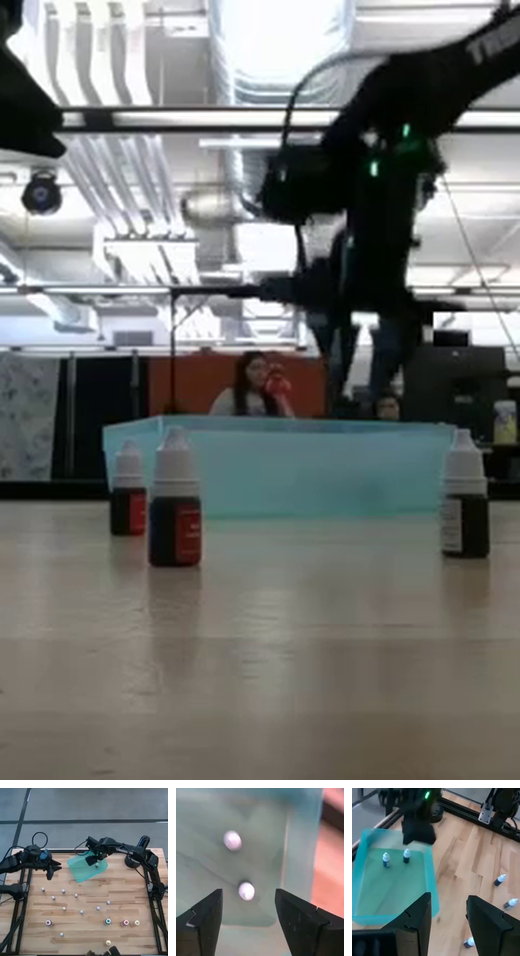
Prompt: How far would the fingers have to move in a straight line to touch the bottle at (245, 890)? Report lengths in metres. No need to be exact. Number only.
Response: 0.06

